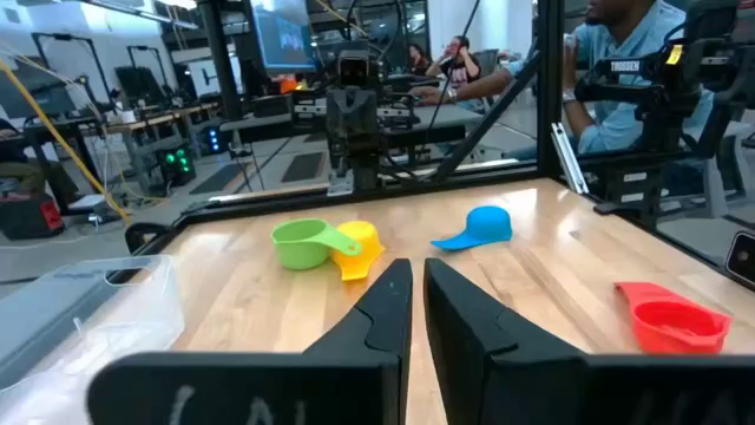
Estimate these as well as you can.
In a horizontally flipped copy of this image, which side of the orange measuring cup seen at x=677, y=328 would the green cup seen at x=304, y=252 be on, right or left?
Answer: right
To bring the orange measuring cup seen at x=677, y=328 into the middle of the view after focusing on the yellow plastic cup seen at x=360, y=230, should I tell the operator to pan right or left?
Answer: right
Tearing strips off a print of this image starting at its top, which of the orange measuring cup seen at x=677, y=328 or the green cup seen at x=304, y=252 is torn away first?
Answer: the green cup
